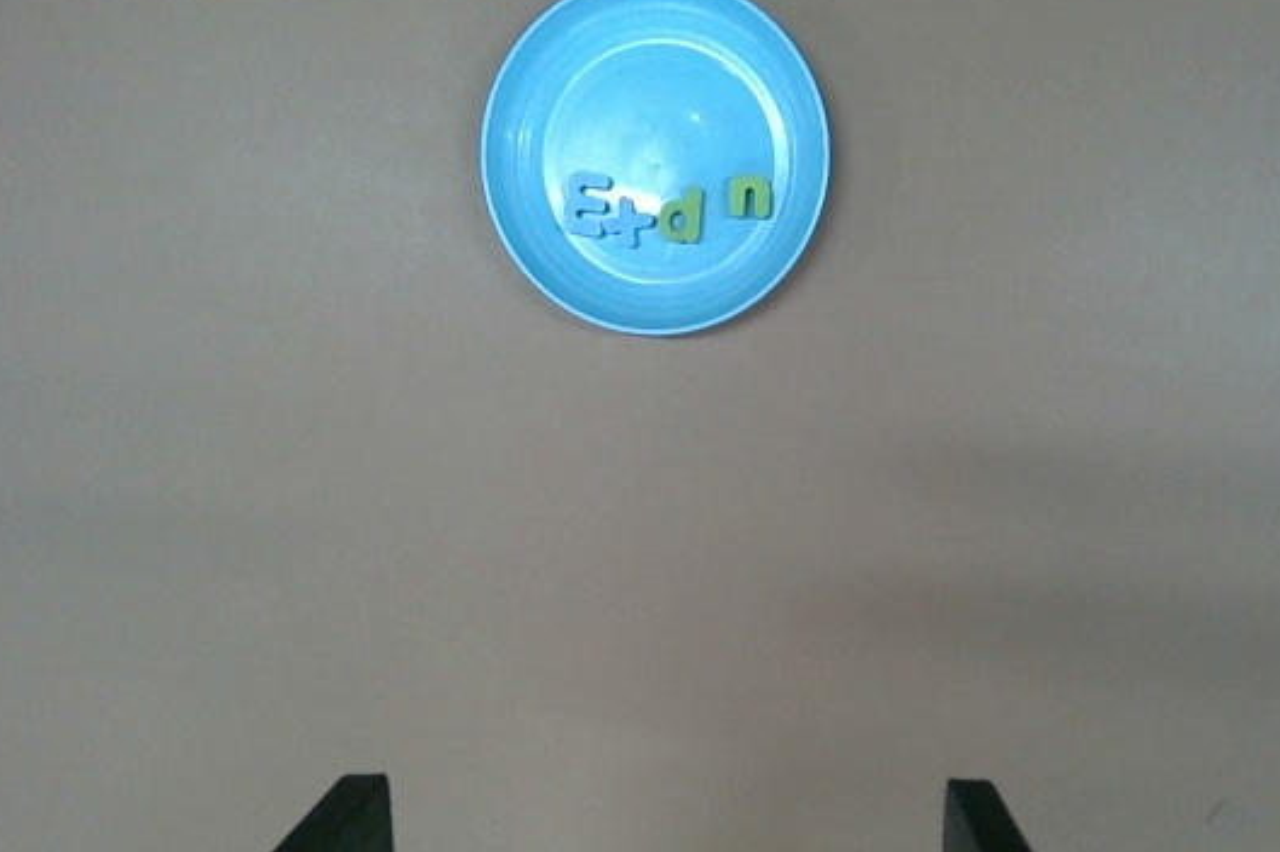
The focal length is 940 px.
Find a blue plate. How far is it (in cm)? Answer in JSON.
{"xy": [526, 177], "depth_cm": 54.9}
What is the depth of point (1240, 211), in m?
0.550
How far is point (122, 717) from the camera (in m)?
0.629
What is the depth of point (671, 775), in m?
0.622
